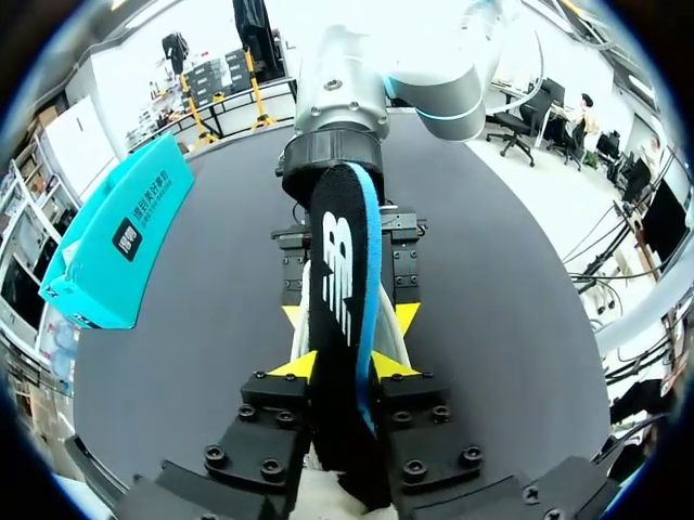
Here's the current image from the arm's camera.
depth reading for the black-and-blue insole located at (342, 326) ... 0.098 metres
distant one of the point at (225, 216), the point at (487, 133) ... The point at (487, 133)
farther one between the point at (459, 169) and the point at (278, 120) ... The point at (278, 120)
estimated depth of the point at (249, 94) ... 2.082 metres
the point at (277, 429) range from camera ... 0.059 metres
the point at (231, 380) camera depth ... 0.201 metres
